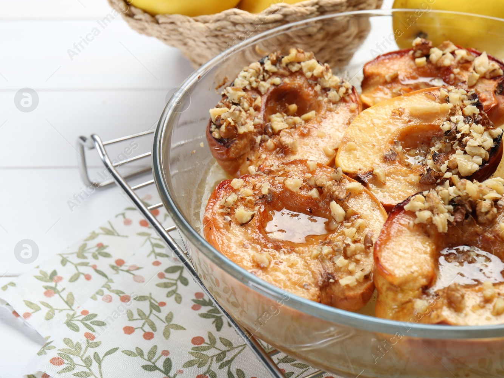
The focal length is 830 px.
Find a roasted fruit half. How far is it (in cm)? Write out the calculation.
Pixel: (299, 230)
Edge pixels: (212, 196), (372, 259)
Size in pixels = sqrt((372 - 212)^2 + (259 - 196)^2) = 172 px
Actual size: about 7.8 cm
Depth = focal length * actual size / size in pixels = 830 * 7.8 / 172 = 37.6 cm
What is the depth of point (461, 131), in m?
0.39
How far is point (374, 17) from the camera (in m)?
0.50
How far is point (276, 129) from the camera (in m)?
0.43
